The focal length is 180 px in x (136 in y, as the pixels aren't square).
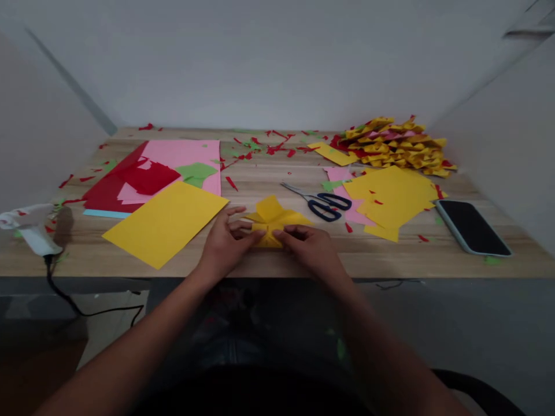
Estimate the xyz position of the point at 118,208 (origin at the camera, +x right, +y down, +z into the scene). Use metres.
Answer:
(-0.332, 0.001, 0.333)

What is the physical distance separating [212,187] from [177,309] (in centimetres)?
30.4

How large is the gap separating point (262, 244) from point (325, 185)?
266mm

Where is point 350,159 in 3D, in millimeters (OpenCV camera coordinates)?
(203, -185, 548)

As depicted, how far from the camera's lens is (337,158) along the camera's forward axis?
0.546 meters

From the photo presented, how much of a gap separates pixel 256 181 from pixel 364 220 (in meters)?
0.262

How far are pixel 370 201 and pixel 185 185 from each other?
16.65 inches

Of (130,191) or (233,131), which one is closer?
(130,191)

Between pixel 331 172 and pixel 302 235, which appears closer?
pixel 302 235

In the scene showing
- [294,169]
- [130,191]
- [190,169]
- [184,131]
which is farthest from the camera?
[184,131]

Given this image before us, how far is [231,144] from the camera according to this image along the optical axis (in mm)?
528

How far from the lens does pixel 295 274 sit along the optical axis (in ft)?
1.071

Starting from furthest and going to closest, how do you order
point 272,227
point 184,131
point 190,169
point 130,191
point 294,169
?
point 184,131, point 294,169, point 190,169, point 130,191, point 272,227

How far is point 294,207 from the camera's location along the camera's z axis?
15.84 inches

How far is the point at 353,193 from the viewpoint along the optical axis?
0.454 meters

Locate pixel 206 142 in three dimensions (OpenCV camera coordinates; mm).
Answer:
(-215, -263, 518)

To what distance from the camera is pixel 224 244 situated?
0.789ft

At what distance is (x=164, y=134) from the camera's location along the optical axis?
1.713 feet

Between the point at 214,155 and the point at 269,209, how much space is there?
0.332 m

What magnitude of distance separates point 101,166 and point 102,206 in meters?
0.184

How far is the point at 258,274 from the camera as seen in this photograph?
31.7 centimetres

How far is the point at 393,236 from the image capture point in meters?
0.394

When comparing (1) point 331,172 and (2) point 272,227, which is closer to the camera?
(2) point 272,227
